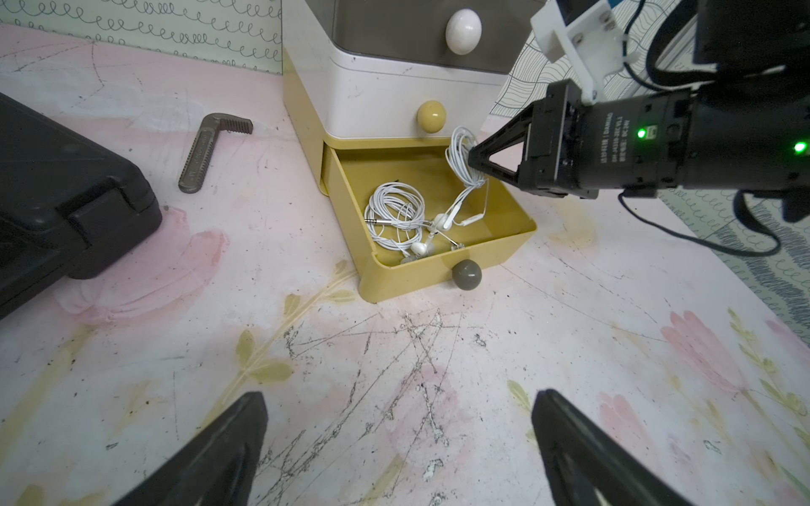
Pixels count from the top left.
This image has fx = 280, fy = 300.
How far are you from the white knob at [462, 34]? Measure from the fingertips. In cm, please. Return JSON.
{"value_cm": 24.9}

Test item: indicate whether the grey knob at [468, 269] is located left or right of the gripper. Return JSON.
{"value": "right"}

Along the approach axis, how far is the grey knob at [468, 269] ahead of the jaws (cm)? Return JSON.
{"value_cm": 17.2}

